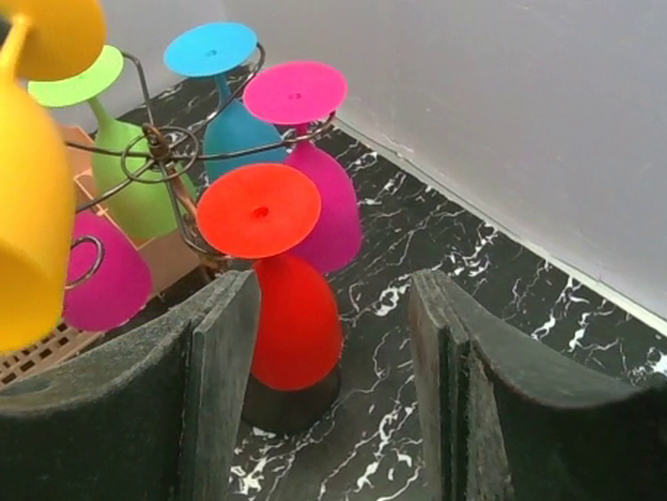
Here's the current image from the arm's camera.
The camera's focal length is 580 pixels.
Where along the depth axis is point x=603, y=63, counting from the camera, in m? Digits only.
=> 0.540
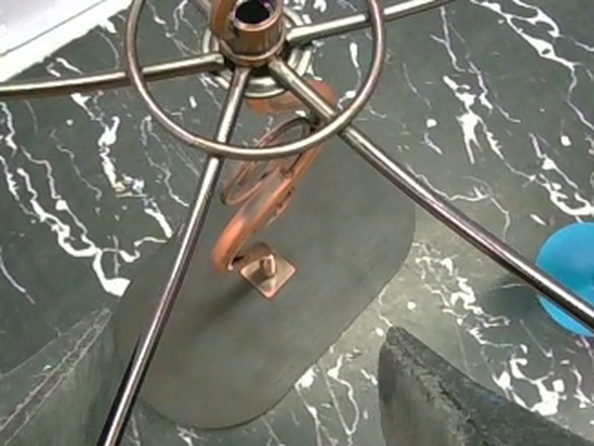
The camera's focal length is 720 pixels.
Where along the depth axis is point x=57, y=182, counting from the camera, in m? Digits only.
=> 0.479
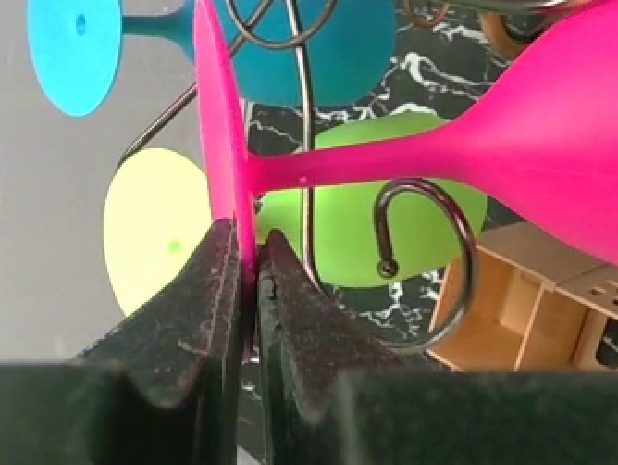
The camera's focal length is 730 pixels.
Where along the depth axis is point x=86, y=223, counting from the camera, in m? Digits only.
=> 0.674
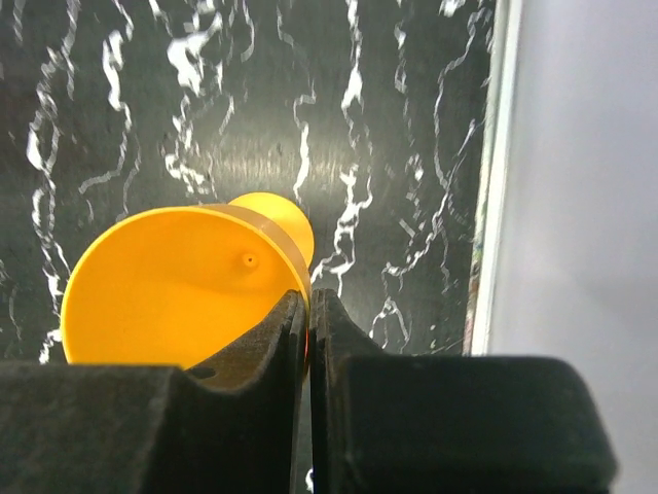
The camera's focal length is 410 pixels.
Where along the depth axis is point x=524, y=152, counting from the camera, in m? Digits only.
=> 0.335
